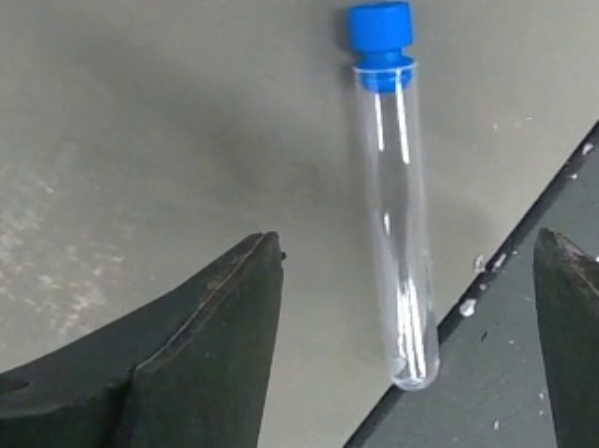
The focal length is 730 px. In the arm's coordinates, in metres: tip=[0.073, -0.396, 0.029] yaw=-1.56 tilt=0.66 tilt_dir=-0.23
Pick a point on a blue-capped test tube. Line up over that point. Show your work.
Blue-capped test tube: pixel (379, 34)
Going straight down, the gripper lands at: (391, 225)
Error right in the image ≈ -0.004 m
Error up in the image ≈ 0.044 m
Image right, in the arm's axes = (cos(yaw), sin(yaw)) = (cos(-1.56), sin(-1.56)) = (0.011, -1.000)
Image up, in the arm's axes = (-sin(yaw), cos(yaw)) = (1.000, 0.011)
Move = error right × image right + error up × image up = -0.004 × (0.011, -1.000) + 0.044 × (1.000, 0.011) = (0.044, 0.004) m
Target = tip + move = (0.073, -0.396) + (0.044, 0.004) = (0.117, -0.392) m
Length of the move = √(0.044² + 0.004²) = 0.044 m
Lined up before the move (within 0.02 m)? 0.044 ≥ 0.02, so no
